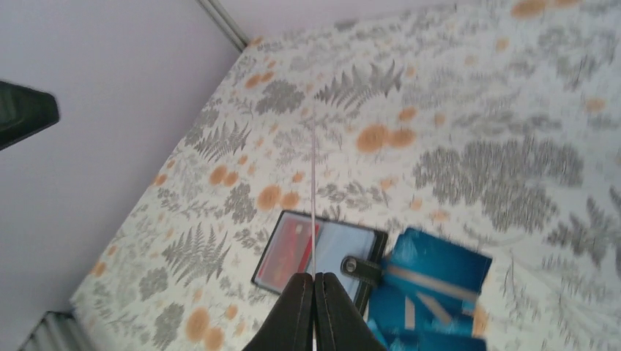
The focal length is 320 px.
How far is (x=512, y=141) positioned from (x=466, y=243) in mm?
122

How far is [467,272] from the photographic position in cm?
28.5

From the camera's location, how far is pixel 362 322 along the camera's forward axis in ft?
0.208

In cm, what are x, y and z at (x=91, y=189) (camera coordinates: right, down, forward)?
(-44.2, 2.2, 62.6)

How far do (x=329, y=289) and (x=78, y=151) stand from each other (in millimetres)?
694

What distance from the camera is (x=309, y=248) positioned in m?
0.372

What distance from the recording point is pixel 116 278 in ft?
1.834

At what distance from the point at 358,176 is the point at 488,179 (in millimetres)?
148

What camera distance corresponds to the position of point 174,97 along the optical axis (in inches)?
28.26

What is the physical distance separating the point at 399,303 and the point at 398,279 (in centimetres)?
2.2

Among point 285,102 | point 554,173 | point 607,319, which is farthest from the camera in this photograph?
point 285,102

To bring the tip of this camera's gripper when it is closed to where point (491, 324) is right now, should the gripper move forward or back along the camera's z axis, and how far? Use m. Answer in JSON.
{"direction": "forward", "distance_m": 0.163}

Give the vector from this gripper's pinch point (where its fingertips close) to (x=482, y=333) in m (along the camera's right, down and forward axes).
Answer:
(0.139, 0.095, 0.162)

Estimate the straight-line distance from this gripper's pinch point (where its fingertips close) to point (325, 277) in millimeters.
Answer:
10

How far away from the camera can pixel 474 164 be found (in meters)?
0.336

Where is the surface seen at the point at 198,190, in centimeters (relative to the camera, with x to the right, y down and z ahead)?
(-20.8, 2.2, 57.3)

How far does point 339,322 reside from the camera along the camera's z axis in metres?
0.063

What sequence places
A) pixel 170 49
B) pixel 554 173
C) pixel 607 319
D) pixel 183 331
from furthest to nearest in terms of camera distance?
pixel 170 49 > pixel 183 331 > pixel 554 173 > pixel 607 319

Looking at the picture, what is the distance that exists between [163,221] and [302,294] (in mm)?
571

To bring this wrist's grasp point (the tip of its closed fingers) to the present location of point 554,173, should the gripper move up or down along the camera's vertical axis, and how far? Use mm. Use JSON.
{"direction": "up", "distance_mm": 38}

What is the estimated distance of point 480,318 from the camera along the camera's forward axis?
0.264 meters

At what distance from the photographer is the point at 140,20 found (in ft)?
2.092

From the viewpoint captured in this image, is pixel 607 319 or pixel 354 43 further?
pixel 354 43

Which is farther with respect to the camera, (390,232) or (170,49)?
(170,49)

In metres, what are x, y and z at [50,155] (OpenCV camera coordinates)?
(-0.476, -0.042, 0.567)

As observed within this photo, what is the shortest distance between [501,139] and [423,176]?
0.090m

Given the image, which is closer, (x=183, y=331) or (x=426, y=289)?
(x=426, y=289)
